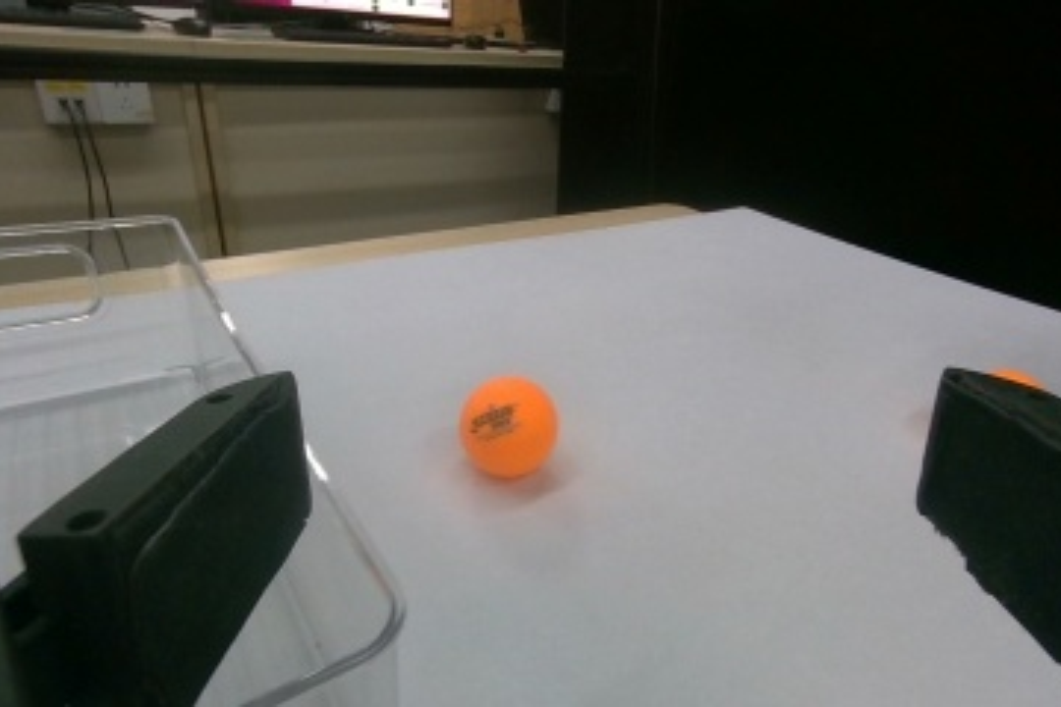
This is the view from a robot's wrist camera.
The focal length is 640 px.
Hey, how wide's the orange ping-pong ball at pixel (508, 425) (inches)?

The width of the orange ping-pong ball at pixel (508, 425) is 1.5 in.

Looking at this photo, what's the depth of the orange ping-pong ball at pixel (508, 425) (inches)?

In this image, the depth of the orange ping-pong ball at pixel (508, 425) is roughly 9.6 in.

